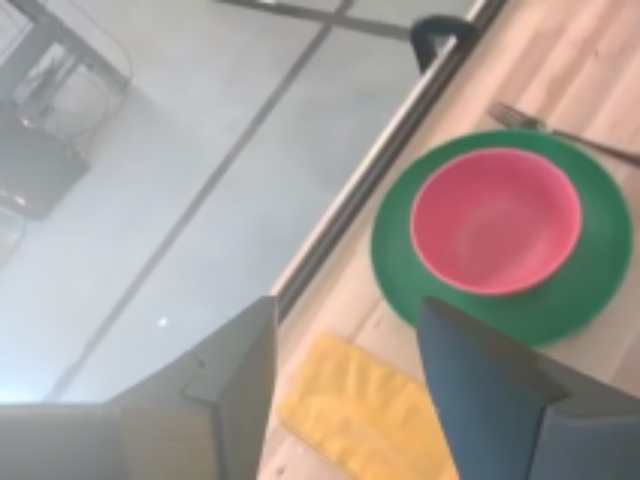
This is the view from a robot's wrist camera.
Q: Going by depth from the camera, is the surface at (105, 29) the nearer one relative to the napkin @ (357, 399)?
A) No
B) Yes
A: A
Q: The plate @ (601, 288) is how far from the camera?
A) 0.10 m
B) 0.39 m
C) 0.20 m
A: B
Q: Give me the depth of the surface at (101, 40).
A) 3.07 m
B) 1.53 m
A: A
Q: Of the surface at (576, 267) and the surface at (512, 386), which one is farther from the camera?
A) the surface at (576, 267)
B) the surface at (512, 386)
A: A
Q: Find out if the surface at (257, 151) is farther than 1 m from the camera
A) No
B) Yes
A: B
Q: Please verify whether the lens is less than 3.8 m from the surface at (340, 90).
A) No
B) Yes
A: B
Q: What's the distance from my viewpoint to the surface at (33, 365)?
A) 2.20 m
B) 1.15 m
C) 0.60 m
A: A
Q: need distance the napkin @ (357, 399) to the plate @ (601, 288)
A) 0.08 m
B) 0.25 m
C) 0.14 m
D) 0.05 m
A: B
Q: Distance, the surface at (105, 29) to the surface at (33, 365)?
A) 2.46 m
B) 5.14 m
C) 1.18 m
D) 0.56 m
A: A
